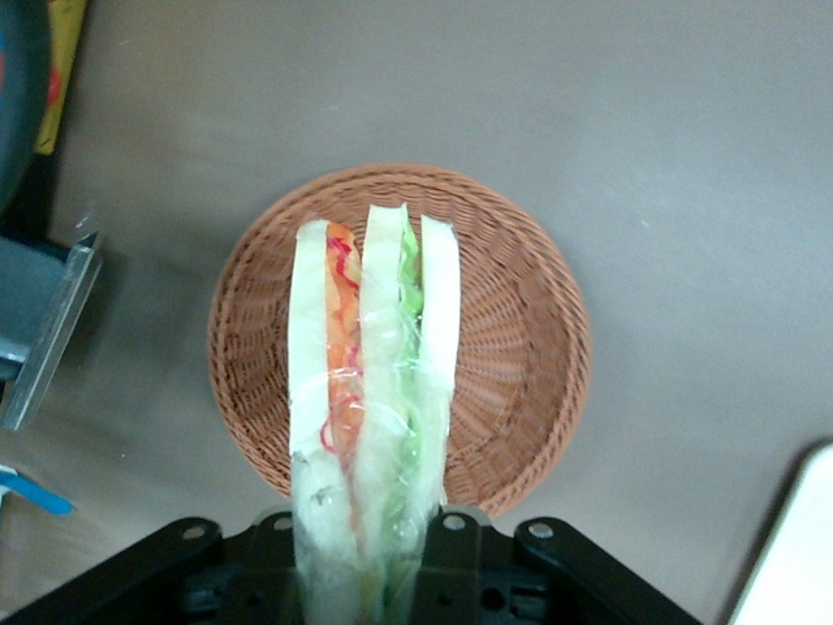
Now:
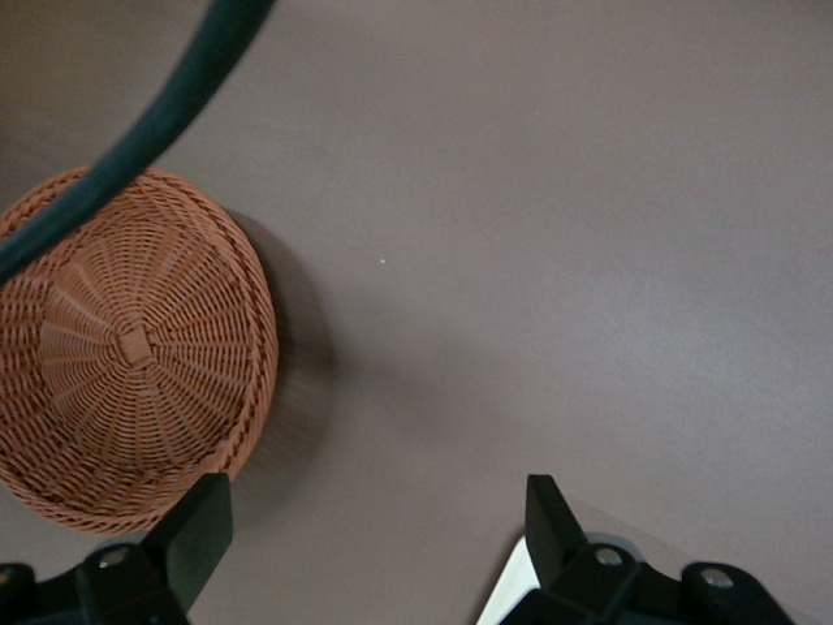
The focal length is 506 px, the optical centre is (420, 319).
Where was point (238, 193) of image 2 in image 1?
[475, 173]
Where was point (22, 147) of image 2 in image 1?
[201, 156]
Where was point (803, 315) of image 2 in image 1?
out of view
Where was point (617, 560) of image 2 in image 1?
on the gripper
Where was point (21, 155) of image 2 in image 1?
[201, 165]
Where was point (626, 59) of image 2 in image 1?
out of view
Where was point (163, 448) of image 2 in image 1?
hidden
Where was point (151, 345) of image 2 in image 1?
hidden
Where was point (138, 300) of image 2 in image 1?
hidden
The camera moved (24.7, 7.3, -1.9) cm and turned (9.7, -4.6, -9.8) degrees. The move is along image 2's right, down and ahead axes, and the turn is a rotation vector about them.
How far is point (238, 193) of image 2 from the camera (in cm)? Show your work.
Match in image 1: (475, 173)
Lens distortion: small
Corrected for the turn = (475, 173) rotated by (-9.7, 4.6, 9.8) degrees = (531, 275)
Shift in x = 531 − 238 = 293 px
Pixels from centre = 531 − 420 = 111 px
Depth = (focal length × move right − pixels from centre × move ahead) ÷ shift = (506 × 24.7 − 111 × (-1.9)) ÷ 293 = (12498.2 − (-210.9)) ÷ 293 = 12709.1 ÷ 293 = 43.4 cm
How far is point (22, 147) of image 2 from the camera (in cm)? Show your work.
Match in image 1: (201, 156)
Lens distortion: small
Corrected for the turn = (201, 156) rotated by (-9.7, 4.6, 9.8) degrees = (277, 221)
Shift in x = 277 − 22 = 255 px
Pixels from centre = 277 − 420 = -143 px
Depth = (focal length × move right − pixels from centre × move ahead) ÷ shift = (506 × 24.7 − (-143) × (-1.9)) ÷ 255 = (12498.2 − 271.7) ÷ 255 = 12226.5 ÷ 255 = 47.9 cm
